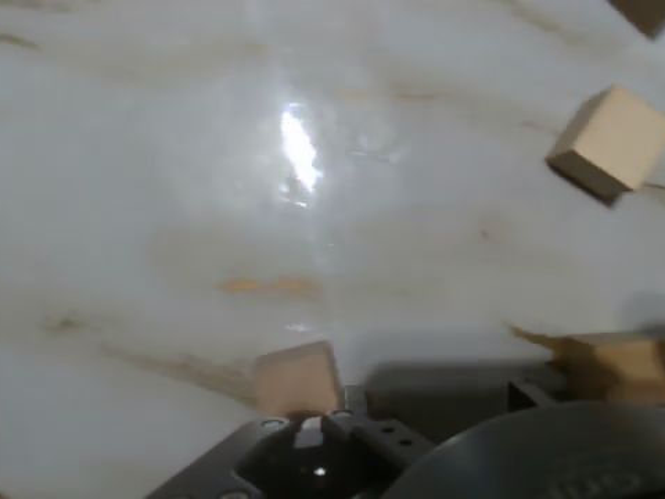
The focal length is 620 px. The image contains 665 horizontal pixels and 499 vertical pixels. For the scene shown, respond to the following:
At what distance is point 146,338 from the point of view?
265 millimetres

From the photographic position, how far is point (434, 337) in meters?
0.265

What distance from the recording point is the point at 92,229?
0.872 feet

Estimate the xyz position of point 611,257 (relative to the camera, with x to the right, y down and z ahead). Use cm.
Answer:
(11.8, 0.3, 26.6)

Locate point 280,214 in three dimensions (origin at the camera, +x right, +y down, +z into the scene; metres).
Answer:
(-0.022, -0.015, 0.266)

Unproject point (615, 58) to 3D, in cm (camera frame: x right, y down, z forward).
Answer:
(12.0, -8.0, 26.6)

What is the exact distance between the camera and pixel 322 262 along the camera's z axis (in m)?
0.265

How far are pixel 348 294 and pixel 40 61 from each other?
0.163 metres

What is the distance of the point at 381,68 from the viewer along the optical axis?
266 mm

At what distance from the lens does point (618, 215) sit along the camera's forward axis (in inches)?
10.46

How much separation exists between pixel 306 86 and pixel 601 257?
14.4 centimetres

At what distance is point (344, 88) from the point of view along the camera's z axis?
0.874 feet

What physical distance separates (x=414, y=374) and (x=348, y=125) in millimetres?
109

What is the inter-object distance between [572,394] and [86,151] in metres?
0.228

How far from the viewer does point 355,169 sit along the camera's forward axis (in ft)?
0.873

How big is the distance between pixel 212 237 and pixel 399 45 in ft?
0.373

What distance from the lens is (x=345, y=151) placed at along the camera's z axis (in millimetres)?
266

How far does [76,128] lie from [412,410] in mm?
185
